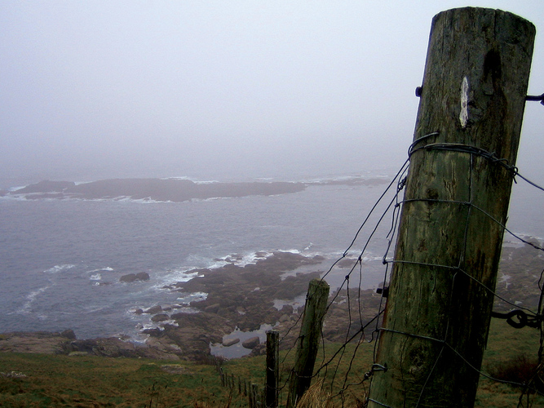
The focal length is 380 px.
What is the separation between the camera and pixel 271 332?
354cm

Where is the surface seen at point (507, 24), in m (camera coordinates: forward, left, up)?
(1.49, -0.91, 0.69)

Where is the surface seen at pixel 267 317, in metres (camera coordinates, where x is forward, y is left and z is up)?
(30.62, 0.35, -9.23)

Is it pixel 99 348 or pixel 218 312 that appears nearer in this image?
pixel 99 348

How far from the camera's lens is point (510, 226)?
206 feet

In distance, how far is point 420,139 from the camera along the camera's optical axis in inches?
62.2

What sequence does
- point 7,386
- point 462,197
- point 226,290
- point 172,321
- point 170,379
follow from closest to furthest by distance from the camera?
point 462,197 < point 7,386 < point 170,379 < point 172,321 < point 226,290

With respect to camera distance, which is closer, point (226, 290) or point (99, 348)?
point (99, 348)

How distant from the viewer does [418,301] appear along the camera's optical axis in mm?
1482

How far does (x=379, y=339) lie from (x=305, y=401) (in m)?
1.65

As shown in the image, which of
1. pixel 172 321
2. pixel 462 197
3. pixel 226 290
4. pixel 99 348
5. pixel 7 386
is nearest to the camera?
pixel 462 197

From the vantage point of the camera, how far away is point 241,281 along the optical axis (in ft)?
129

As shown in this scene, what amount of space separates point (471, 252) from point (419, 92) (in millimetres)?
707

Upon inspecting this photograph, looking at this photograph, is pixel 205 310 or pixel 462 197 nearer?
pixel 462 197

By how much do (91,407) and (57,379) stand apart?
6.53m

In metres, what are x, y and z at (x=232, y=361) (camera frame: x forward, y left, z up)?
(20.92, 2.23, -8.72)

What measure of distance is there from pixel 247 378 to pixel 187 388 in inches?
121

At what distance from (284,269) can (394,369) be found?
41.8 metres

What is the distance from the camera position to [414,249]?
1507 mm

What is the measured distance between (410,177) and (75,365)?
22898 millimetres

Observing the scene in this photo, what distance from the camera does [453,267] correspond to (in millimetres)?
1429

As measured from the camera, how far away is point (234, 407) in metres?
9.29

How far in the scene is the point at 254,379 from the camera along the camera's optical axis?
1614cm
